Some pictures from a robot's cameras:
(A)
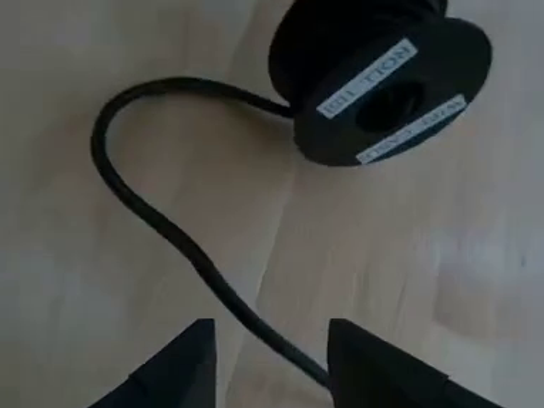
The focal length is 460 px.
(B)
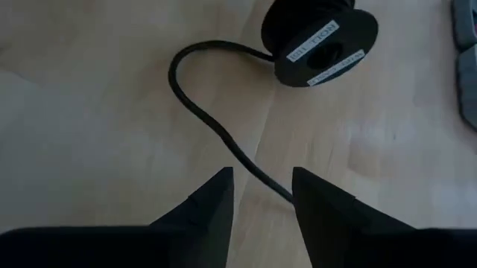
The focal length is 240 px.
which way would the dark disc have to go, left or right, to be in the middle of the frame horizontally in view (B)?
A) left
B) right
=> A)
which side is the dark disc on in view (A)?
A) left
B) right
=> B)
